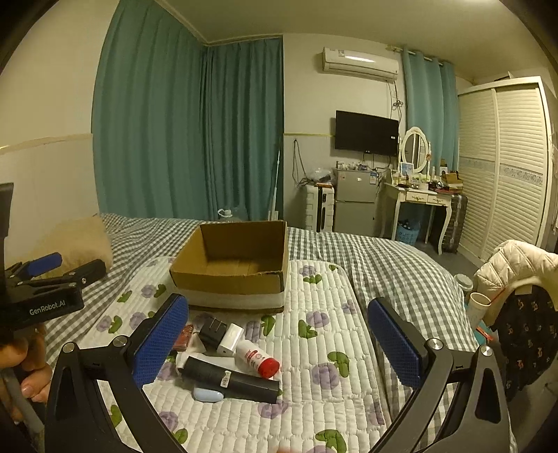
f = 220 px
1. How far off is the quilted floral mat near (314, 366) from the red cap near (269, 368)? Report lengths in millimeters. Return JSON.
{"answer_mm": 71}
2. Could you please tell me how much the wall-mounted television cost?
I can't tell its price from the photo.
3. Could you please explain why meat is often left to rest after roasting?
Resting lets the juices settle back through the meat, so it stays moist when it's cut.
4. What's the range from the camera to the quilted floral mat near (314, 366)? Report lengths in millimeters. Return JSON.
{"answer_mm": 291}
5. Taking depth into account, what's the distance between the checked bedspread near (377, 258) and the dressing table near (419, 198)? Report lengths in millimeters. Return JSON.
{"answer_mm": 1719}
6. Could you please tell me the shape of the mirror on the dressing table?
It's oval.
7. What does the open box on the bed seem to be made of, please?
It seems to be made of cardboard.
